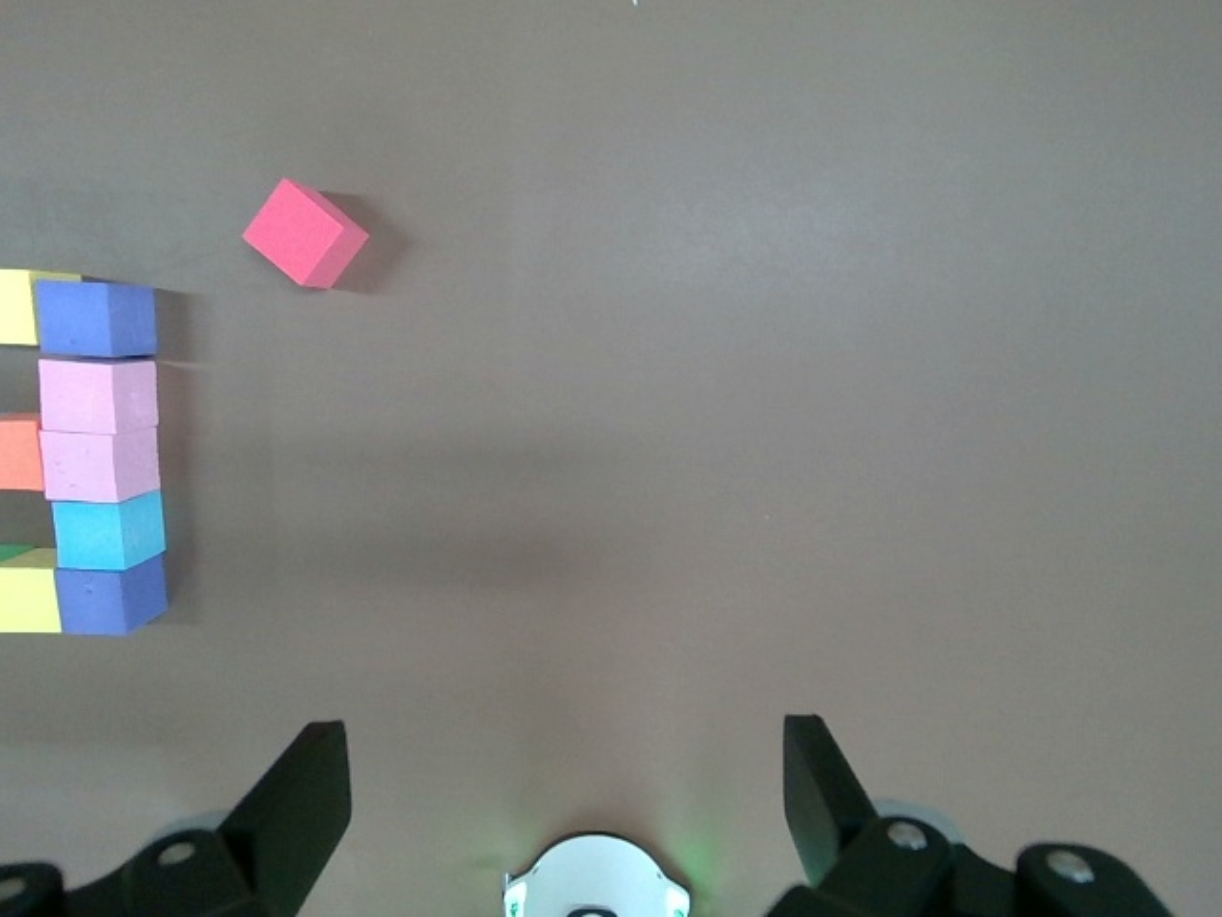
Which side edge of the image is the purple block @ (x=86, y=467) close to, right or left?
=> left
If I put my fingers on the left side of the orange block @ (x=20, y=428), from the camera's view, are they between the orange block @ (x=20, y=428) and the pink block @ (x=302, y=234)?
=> no
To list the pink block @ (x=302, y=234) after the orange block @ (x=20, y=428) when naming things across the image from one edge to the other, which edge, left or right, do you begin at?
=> left
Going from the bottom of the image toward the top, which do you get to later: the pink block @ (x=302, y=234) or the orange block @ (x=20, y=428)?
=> the pink block
